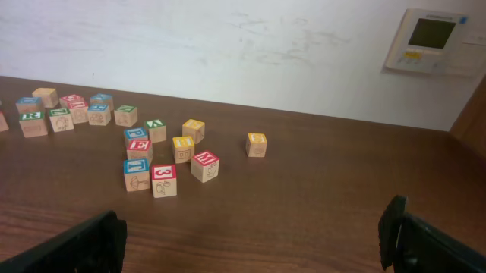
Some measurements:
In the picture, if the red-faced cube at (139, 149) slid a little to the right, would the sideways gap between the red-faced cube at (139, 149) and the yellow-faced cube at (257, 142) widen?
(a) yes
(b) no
(b) no
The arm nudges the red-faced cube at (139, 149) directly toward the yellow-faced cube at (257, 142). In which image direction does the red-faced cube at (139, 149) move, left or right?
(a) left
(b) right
(b) right
